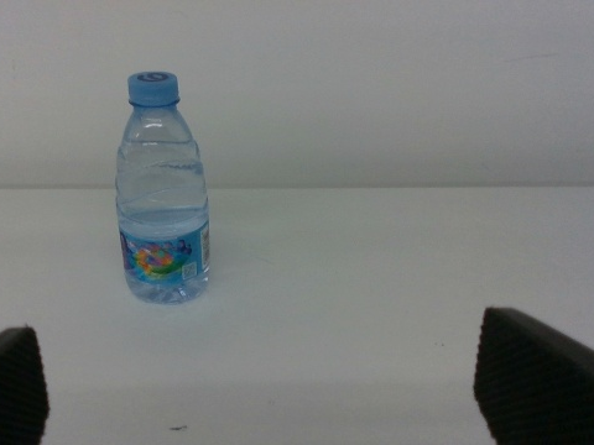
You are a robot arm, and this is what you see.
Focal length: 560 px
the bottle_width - 5.9 cm
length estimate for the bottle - 16.1 cm
